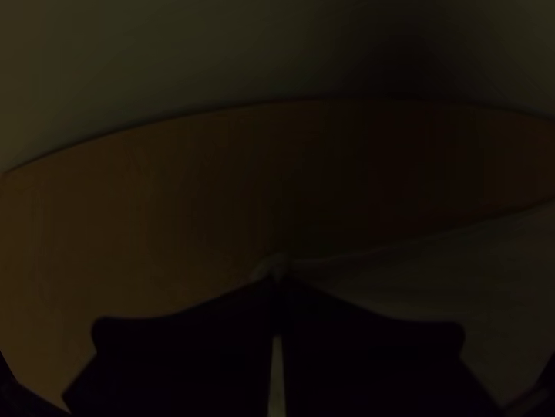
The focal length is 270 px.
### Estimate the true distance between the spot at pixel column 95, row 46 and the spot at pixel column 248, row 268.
16.7 cm

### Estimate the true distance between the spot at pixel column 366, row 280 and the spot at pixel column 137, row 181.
13.5 cm

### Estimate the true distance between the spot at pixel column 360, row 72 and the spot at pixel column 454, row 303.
16.1 cm

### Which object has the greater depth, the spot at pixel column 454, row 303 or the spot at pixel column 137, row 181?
the spot at pixel column 137, row 181

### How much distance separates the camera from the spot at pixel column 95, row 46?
11.6 cm

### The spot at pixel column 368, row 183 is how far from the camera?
13.5 cm

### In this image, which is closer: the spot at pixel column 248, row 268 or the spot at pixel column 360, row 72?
the spot at pixel column 248, row 268

